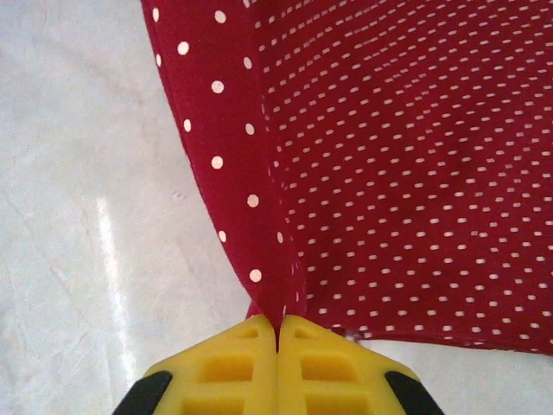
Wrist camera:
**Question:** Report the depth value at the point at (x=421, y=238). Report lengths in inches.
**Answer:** 8.8 inches

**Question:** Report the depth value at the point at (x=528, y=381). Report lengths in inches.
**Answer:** 8.3 inches

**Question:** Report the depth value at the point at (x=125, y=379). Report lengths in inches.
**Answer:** 8.6 inches

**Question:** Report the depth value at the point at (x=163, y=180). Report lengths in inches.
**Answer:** 10.0 inches

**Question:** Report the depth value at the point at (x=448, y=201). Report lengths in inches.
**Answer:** 9.0 inches

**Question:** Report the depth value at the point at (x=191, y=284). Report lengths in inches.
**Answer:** 9.2 inches

